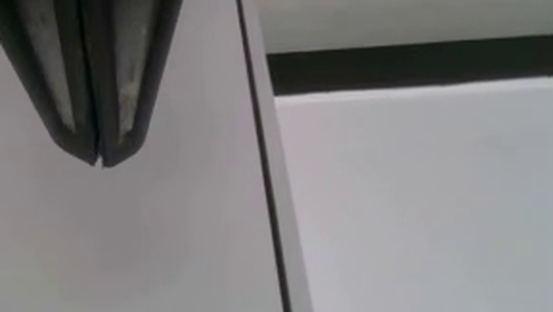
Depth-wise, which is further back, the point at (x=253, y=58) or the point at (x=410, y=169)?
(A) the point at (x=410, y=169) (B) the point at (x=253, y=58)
A
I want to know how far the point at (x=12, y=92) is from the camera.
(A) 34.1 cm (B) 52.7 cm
A
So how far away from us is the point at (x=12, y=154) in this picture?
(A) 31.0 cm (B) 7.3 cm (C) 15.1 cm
A
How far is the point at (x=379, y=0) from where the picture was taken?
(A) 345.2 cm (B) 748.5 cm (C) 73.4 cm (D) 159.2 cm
C
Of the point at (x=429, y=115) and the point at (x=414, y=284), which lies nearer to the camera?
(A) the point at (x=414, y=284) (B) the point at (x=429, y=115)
A
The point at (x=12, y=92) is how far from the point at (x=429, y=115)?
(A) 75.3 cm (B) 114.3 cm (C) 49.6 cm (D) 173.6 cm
C
